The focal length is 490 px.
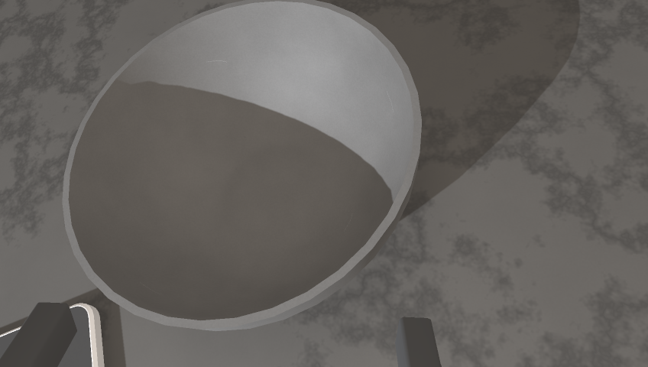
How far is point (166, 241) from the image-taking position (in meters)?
0.242

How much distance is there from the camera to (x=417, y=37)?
0.286 metres

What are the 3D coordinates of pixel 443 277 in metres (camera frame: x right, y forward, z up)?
(0.054, 0.222, -0.043)

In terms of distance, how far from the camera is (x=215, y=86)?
266mm

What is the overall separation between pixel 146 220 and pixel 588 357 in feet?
0.674

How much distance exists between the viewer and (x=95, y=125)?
0.232 meters

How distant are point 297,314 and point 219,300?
0.038 m

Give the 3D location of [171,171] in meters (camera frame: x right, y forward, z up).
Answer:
(-0.081, 0.261, 0.006)

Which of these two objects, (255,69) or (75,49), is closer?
(255,69)

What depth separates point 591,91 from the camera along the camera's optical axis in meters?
0.246

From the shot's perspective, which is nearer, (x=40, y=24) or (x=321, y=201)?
(x=321, y=201)

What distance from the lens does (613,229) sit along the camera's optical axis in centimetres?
21.5

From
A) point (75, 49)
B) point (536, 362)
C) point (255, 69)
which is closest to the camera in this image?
point (536, 362)

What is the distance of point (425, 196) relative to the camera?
24.2 cm

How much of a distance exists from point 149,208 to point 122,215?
0.050 ft

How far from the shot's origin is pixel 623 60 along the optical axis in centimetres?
25.0

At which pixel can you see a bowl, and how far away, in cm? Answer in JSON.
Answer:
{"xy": [243, 164], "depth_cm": 27.0}

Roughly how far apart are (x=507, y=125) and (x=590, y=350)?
0.363 ft
